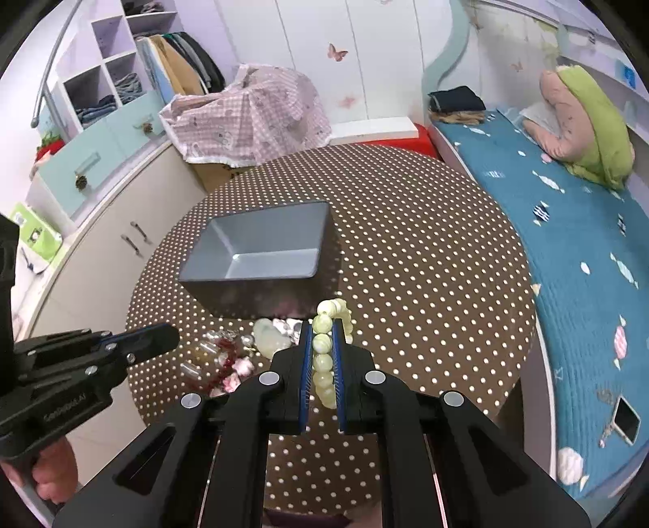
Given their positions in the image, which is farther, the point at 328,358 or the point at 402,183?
the point at 402,183

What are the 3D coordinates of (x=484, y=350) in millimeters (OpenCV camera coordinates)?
(140, 68, 171)

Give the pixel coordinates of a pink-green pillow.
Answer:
[584,121]

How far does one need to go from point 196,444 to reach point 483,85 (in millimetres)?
1947

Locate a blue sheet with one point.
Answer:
(568, 227)

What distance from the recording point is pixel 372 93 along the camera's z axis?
1.296 metres

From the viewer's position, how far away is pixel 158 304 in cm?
30.3

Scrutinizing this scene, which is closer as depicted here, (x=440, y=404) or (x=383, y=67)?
(x=440, y=404)

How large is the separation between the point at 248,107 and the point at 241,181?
552 millimetres

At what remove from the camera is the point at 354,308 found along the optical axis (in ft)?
0.768

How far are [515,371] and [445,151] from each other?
1283 mm

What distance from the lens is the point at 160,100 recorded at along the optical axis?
0.858m

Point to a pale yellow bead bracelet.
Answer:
(324, 353)

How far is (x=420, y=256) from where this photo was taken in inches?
9.94

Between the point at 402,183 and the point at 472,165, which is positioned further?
the point at 472,165

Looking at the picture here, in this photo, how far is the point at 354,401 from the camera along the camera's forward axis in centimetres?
7.2

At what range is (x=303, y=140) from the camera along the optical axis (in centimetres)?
120.1

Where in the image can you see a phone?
(625,418)

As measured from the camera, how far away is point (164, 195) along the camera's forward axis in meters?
0.907

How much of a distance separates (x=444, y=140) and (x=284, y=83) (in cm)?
87.5

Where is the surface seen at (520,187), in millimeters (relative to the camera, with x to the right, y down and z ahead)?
(751, -309, 681)
